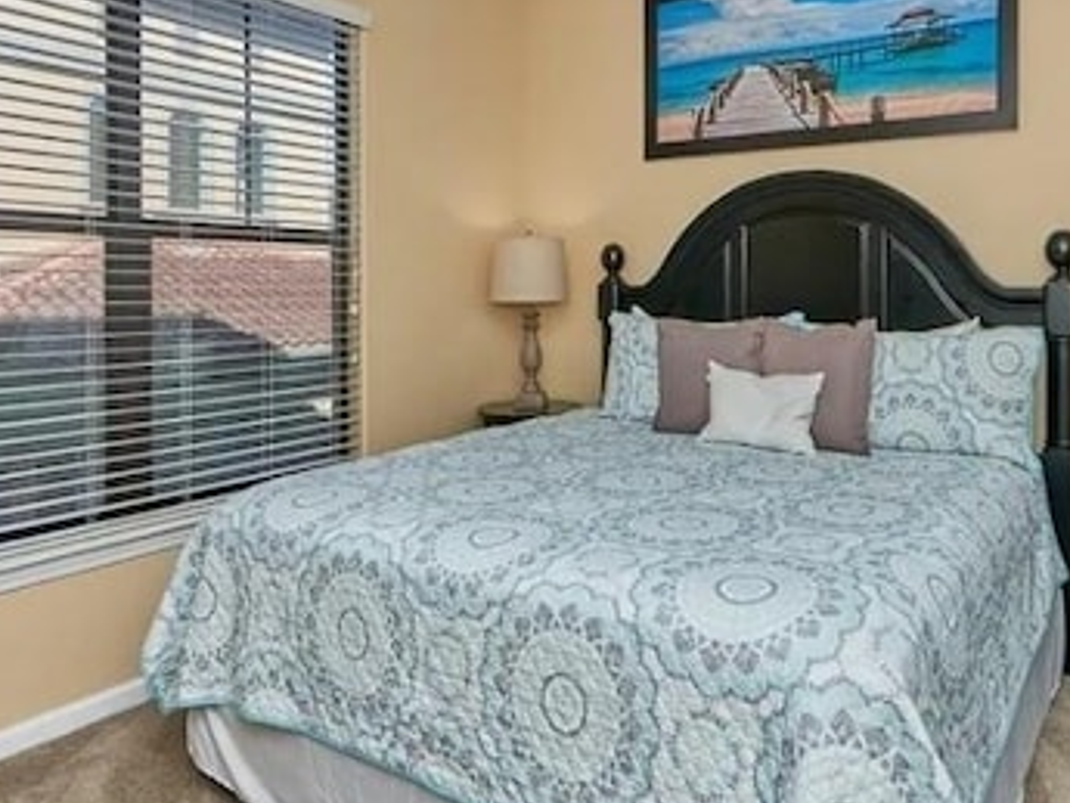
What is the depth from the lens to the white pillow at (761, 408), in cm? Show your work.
Edges: (707, 377), (822, 389)
Actual size across the line of sight ≈ 36.0 cm
Size in the image = √((822 - 707)² + (389 - 377)²) = 116 px
Focal length ≈ 920 px
Depth = focal length × actual size / size in the image = 920 × 36.0 / 116 = 285.5 cm
